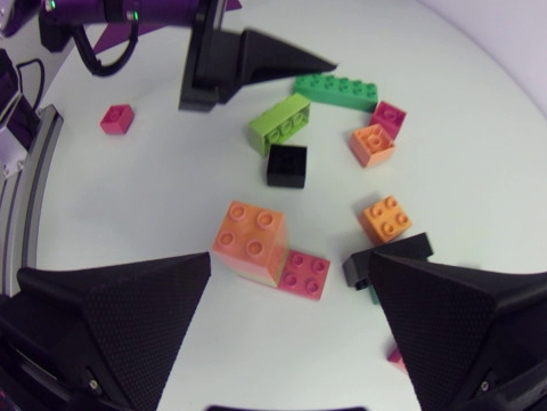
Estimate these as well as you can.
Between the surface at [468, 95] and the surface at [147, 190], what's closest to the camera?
The surface at [147, 190]

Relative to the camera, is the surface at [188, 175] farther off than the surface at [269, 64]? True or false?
True

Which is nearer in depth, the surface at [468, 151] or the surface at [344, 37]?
The surface at [468, 151]

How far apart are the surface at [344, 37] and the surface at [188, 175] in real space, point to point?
~334 mm

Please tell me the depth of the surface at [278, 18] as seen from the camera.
~384 mm

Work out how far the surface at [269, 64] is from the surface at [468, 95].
~358 mm

